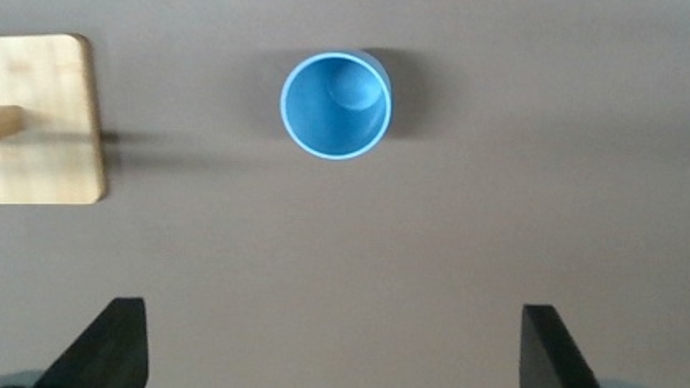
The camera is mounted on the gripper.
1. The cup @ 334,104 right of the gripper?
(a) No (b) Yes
a
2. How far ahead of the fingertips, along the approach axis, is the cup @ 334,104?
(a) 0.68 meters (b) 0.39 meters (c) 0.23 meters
b
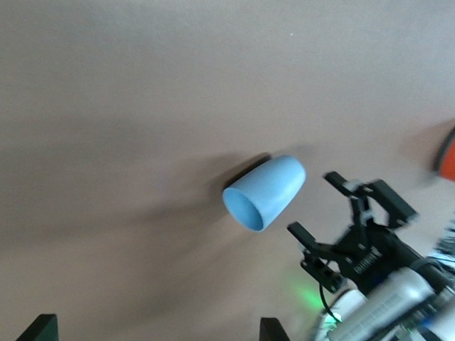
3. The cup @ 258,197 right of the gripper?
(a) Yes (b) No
a
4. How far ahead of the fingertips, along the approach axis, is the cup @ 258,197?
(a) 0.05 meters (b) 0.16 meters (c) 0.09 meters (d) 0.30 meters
d
